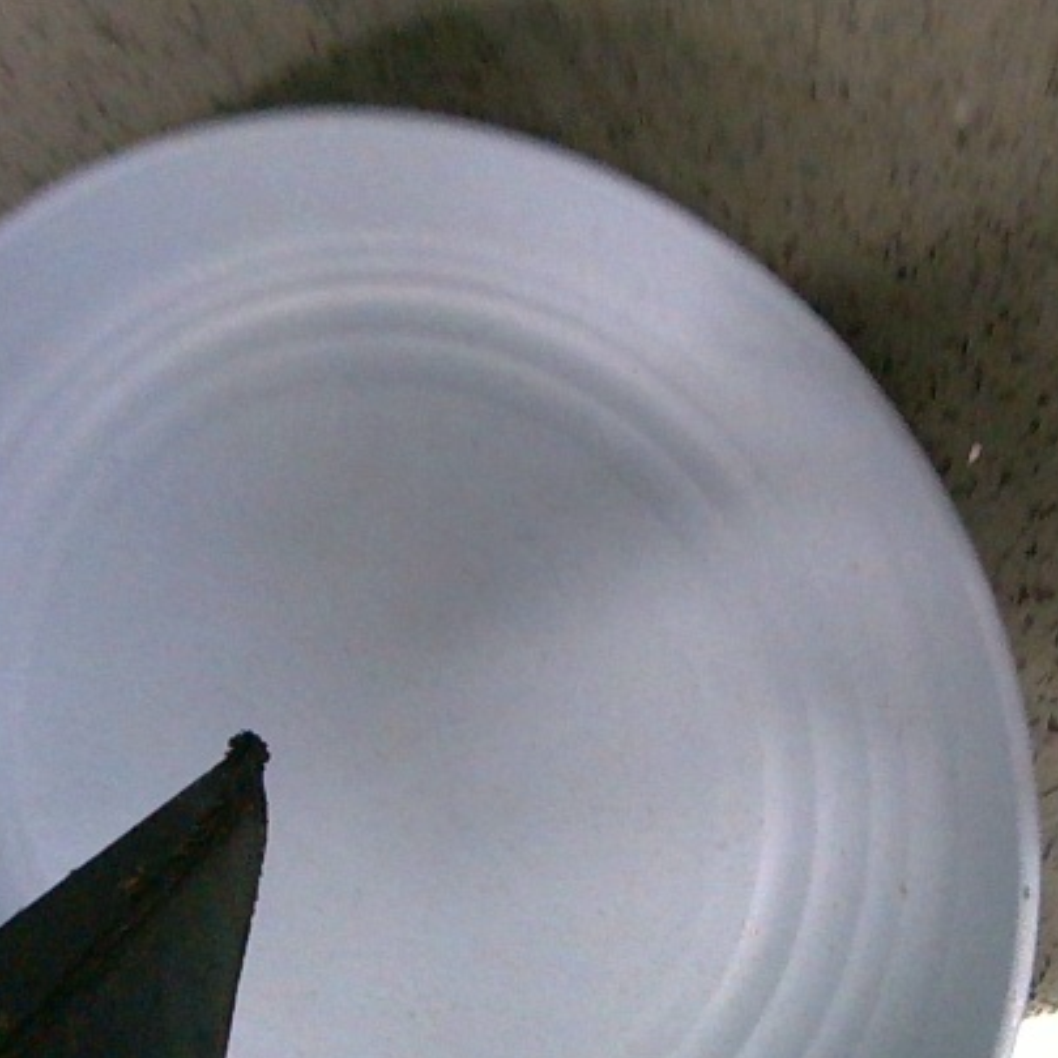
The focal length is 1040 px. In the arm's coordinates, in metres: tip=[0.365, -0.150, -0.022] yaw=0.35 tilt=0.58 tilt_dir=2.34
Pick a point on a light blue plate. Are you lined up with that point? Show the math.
Light blue plate: at (393, 623)
Where the gripper would land: (754, 697)
Gap right in the picture: about -0.062 m
Gap up in the picture: about 0.010 m
Picture right, in the arm's axes = (cos(yaw), sin(yaw)) = (cos(0.35), sin(0.35)) = (0.939, 0.343)
Picture up, in the arm's axes = (-sin(yaw), cos(yaw)) = (-0.343, 0.939)
Move = gap right * picture right + gap up * picture up = -0.062 * (0.939, 0.343) + 0.010 * (-0.343, 0.939) = (-0.062, -0.012) m
New position = tip + move = (0.365, -0.150) + (-0.062, -0.012) = (0.303, -0.162) m
Length of the move = sqrt((-0.062)^2 + (-0.012)^2) = 0.063 m
Lined up (within 0.02 m)? 0.063 >= 0.02, so no
